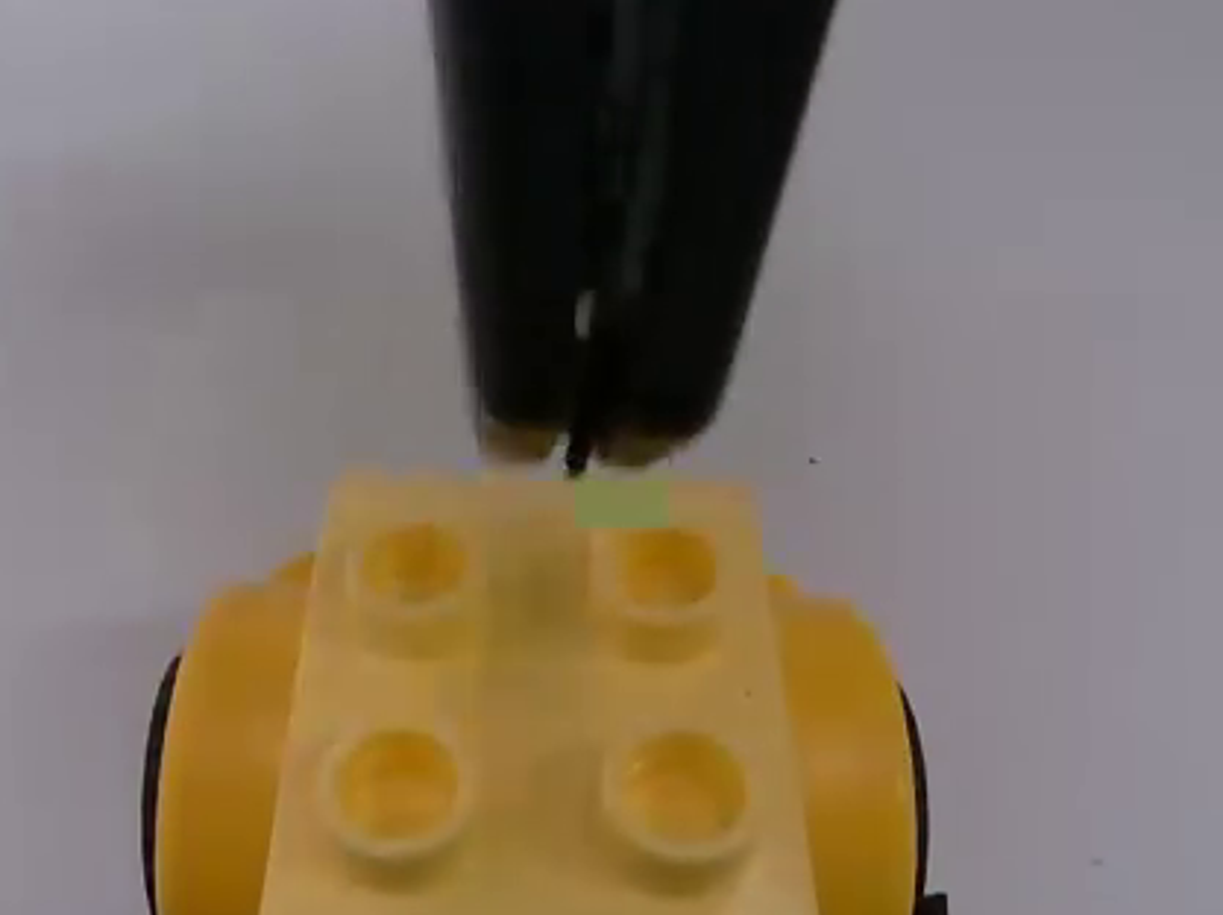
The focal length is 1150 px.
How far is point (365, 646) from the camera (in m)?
0.075
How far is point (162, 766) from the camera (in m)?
0.082
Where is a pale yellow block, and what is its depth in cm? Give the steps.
Pixel: (541, 872)
Edge pixels: (285, 765), (796, 765)
Apparent size = 796 - 285 = 511 px
Real size ~ 3.1 cm
Depth = focal length * real size / apparent size = 1150 * 3.1 / 511 = 7.0 cm
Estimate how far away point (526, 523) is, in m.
0.081
